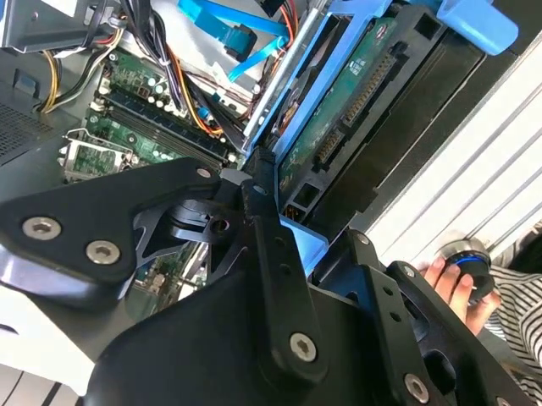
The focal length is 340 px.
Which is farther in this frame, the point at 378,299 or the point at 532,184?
the point at 532,184

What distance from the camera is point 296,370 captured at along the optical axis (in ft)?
0.199

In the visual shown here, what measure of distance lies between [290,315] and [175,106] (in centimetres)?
28.5

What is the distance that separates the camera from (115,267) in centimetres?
6.8

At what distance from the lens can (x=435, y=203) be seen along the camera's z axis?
418 millimetres

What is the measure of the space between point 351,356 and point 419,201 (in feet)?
1.250

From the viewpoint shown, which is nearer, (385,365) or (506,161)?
(385,365)

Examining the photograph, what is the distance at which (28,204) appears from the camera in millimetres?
70

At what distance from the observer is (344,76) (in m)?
0.130

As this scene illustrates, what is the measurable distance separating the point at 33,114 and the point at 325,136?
34.2 centimetres

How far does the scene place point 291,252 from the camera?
0.301 ft

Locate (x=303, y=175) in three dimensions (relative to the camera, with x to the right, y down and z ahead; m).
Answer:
(0.013, -0.010, 0.128)

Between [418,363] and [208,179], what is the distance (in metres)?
0.078

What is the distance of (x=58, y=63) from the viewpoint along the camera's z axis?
1.018 ft

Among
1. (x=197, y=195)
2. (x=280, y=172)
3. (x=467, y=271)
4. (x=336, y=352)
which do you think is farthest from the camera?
(x=467, y=271)

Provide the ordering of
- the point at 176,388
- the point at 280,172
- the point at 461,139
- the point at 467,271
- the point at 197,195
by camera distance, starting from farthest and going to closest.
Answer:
the point at 467,271
the point at 461,139
the point at 280,172
the point at 197,195
the point at 176,388

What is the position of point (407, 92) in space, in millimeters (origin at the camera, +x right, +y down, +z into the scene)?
(46, -36, 112)

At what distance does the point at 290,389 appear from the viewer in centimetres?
6.2

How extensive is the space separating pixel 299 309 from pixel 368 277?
35 mm

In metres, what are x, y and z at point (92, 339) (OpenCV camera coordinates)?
(-0.034, 0.026, 0.063)

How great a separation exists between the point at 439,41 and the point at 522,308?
2.416 feet

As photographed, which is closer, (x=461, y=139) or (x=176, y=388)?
(x=176, y=388)

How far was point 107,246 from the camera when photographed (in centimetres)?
7.1
